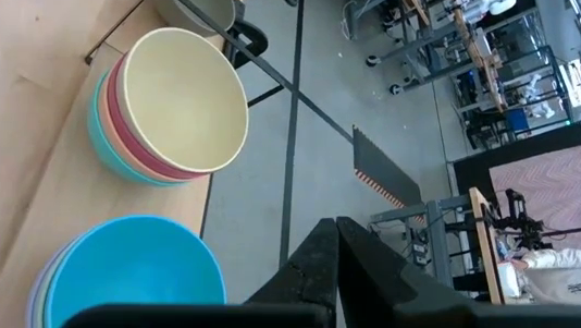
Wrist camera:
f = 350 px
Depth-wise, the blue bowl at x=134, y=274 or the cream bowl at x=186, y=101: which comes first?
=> Closer: the blue bowl
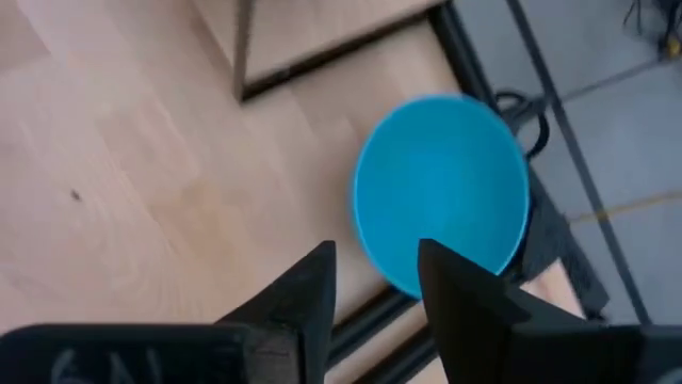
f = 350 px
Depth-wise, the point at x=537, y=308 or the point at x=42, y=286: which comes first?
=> Closer: the point at x=537, y=308
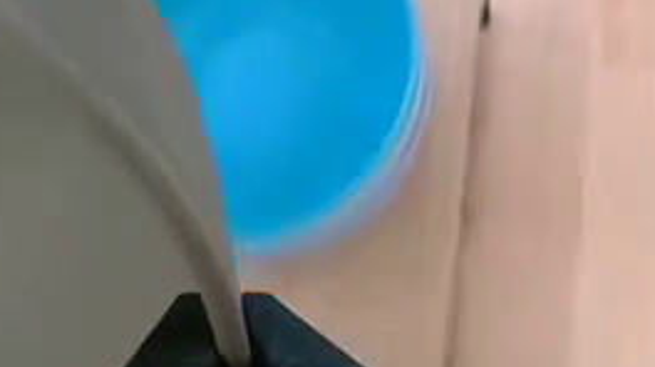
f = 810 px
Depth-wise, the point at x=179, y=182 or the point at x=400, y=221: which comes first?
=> Closer: the point at x=179, y=182
